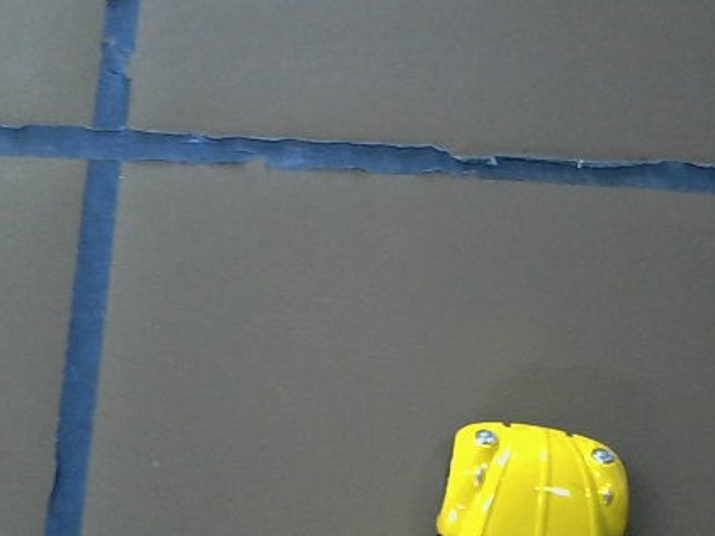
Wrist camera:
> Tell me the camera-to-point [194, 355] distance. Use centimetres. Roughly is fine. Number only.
23
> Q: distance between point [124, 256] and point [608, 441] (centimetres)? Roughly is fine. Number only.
15
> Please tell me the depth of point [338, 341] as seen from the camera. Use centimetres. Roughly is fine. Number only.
23
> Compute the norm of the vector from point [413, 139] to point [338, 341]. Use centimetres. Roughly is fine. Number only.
6
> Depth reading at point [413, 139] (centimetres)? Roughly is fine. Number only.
24
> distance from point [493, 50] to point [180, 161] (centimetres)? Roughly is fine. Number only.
10
